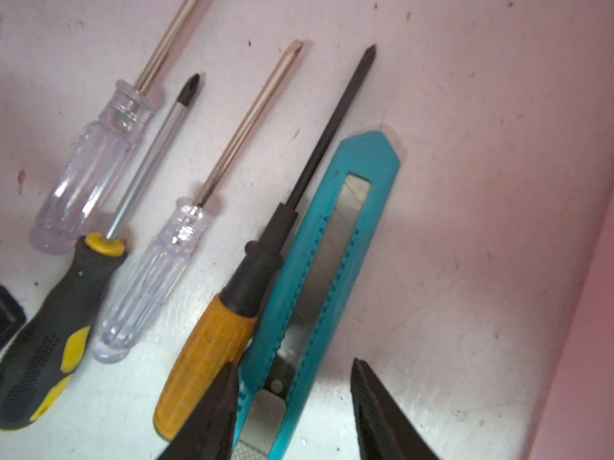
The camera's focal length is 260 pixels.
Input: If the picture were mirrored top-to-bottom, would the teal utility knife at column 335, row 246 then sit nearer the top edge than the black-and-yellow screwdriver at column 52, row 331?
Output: no
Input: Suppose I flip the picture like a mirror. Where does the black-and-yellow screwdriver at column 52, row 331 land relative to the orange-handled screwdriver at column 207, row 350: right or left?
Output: right
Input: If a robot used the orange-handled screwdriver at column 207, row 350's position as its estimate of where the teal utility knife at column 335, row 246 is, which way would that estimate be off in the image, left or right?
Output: left
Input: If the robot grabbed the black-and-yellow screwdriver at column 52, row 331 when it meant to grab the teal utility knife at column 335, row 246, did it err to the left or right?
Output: left
